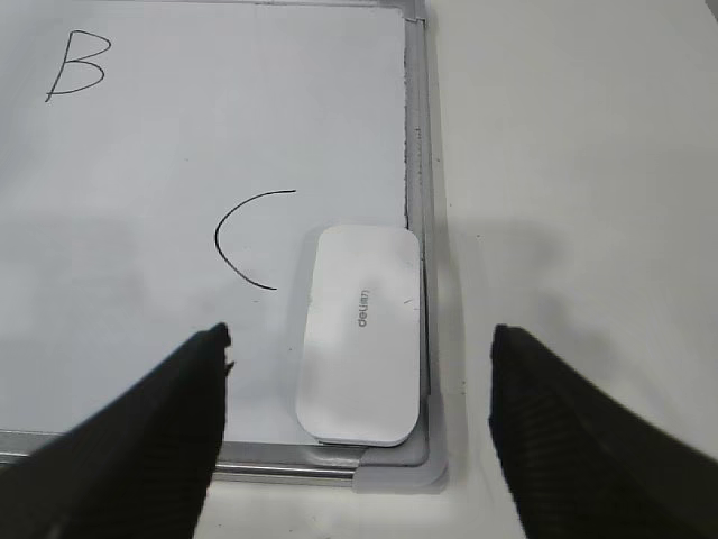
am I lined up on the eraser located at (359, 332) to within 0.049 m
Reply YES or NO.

NO.

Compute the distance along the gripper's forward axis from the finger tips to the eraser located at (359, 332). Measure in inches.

Looks like 5.7 in.

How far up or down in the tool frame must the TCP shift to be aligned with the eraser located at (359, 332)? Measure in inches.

You'd move 3.4 in down.

